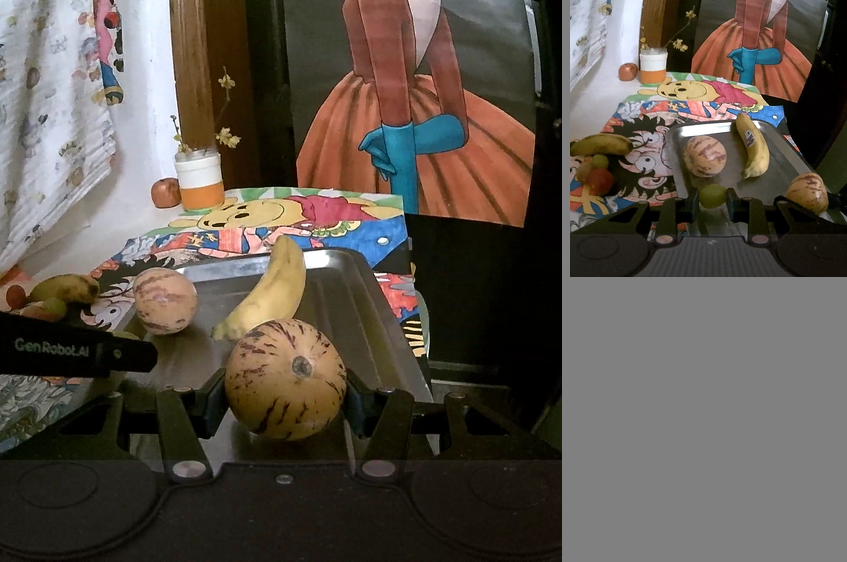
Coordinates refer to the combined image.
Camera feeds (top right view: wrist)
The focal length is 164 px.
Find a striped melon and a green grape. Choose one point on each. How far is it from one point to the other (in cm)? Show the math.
Striped melon: pixel (704, 156), depth: about 18.1 cm
Green grape: pixel (712, 195), depth: about 14.0 cm
Difference in the image plane: about 3.5 cm
Depth difference = 18.1 - 14.0 = 4.1 cm
Total distance = sqrt(difference in the image plane^2 + depth difference^2) = sqrt(3.5^2 + 4.1^2) = 5.4 cm
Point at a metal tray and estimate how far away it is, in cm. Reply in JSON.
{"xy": [781, 149], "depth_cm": 27.2}
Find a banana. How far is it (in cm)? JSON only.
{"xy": [754, 147], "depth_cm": 22.5}
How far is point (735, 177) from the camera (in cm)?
21.9
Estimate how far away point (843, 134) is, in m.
0.603
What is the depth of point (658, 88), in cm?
42.2
